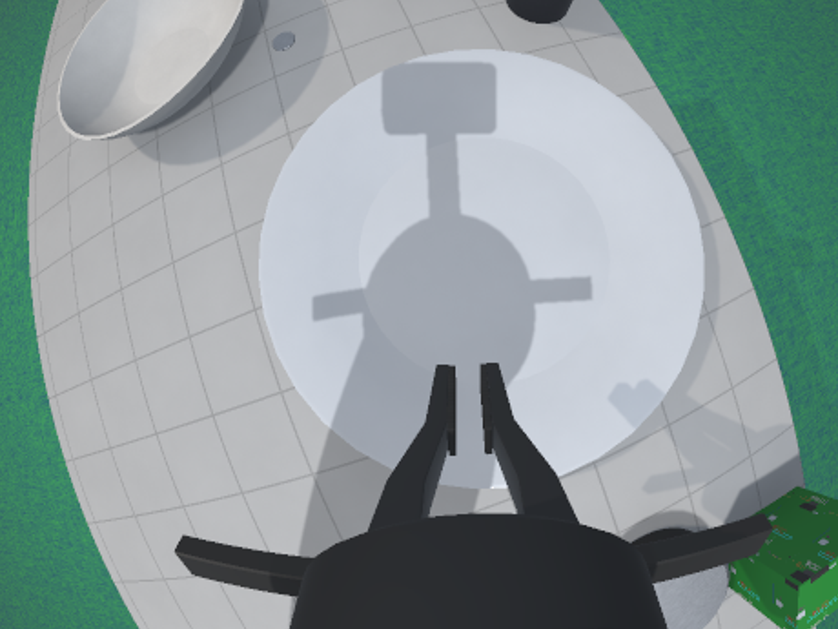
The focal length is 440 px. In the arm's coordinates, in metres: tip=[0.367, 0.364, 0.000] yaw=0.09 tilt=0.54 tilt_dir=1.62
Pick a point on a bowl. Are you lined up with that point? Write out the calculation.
Bowl: pixel (152, 44)
Spot straight below the gripper: (463, 365)
Offset right in the picture ≈ -0.265 m
Offset up in the picture ≈ 0.269 m
Picture right, in the arm's axes = (cos(yaw), sin(yaw)) = (cos(0.09), sin(0.09)) = (0.996, 0.090)
Picture up, in the arm's axes = (-sin(yaw), cos(yaw)) = (-0.090, 0.996)
Move = offset right × picture right + offset up × picture up = -0.265 × (0.996, 0.090) + 0.269 × (-0.090, 0.996) = (-0.288, 0.244) m
New position = tip + move = (0.367, 0.364) + (-0.288, 0.244) = (0.079, 0.608) m
Distance to move = √((-0.288)² + 0.244²) = 0.377 m
Lined up (within 0.02 m)? 0.377 ≥ 0.02, so no
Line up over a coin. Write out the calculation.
Coin: pixel (283, 41)
Spot straight below the gripper: (463, 365)
Offset right in the picture ≈ -0.127 m
Offset up in the picture ≈ 0.237 m
Picture right, in the arm's axes = (cos(yaw), sin(yaw)) = (cos(0.09), sin(0.09)) = (0.996, 0.090)
Picture up, in the arm's axes = (-sin(yaw), cos(yaw)) = (-0.090, 0.996)
Move = offset right × picture right + offset up × picture up = -0.127 × (0.996, 0.090) + 0.237 × (-0.090, 0.996) = (-0.148, 0.225) m
New position = tip + move = (0.367, 0.364) + (-0.148, 0.225) = (0.219, 0.589) m
Distance to move = √((-0.148)² + 0.225²) = 0.269 m
Lined up before the move (within 0.02 m)? 0.269 ≥ 0.02, so no
